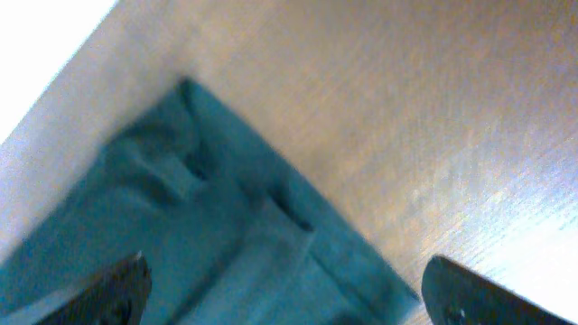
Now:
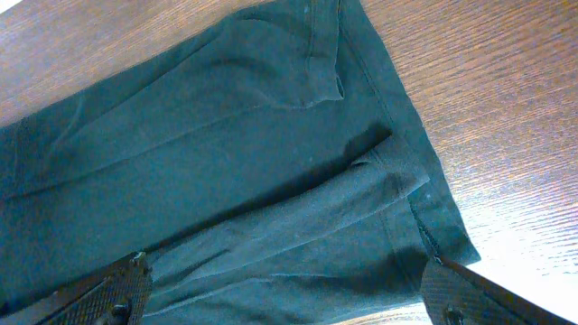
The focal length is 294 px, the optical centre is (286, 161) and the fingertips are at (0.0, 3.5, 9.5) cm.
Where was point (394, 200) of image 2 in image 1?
[296, 266]
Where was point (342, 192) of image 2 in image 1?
[245, 277]
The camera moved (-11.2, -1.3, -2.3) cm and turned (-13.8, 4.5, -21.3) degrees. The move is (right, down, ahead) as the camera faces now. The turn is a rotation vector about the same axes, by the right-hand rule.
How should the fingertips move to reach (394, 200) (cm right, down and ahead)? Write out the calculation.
In image 1: (296, 266)
Lens distortion: small
With the camera's turn undone = (296, 266) rotated by (13.8, -4.5, 21.3) degrees = (249, 185)
Disparity in x = 249 − 394 = -145 px
Pixels from centre = 249 − 286 = -37 px
Depth = (focal length × move right − pixels from centre × move ahead) / disparity = (294 × (-11.2) − (-37) × (-2.3)) / (-145) = (-3292.8 − 85.1) / (-145) = -3377.9 / (-145) = 23.3 cm
Right of the camera = (x − centre x) × depth / focal length = (394 − 286) × 23.3 / 294 = 8.6 cm
Down from the camera = (y − centre y) × depth / focal length = (200 − 161) × 23.3 / 294 = 3.1 cm
Offset = (right, down, depth) − fingertips = (8.6, 3.1, 23.3) − (0.0, 3.5, 9.5) = (8.6, -0.4, 13.8) cm
Between the fingers? no
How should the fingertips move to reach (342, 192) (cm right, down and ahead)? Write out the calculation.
In image 1: (245, 277)
Lens distortion: small
With the camera's turn undone = (245, 277) rotated by (13.8, -4.5, 21.3) degrees = (199, 178)
Disparity in x = 199 − 342 = -143 px
Pixels from centre = 199 − 286 = -87 px
Depth = (focal length × move right − pixels from centre × move ahead) / disparity = (294 × (-11.2) − (-87) × (-2.3)) / (-143) = (-3292.8 − 200.1) / (-143) = -3492.9 / (-143) = 24.4 cm
Right of the camera = (x − centre x) × depth / focal length = (342 − 286) × 24.4 / 294 = 4.6 cm
Down from the camera = (y − centre y) × depth / focal length = (192 − 161) × 24.4 / 294 = 2.6 cm
Offset = (right, down, depth) − fingertips = (4.6, 2.6, 24.4) − (0.0, 3.5, 9.5) = (4.6, -0.9, 14.9) cm
Between the fingers? no
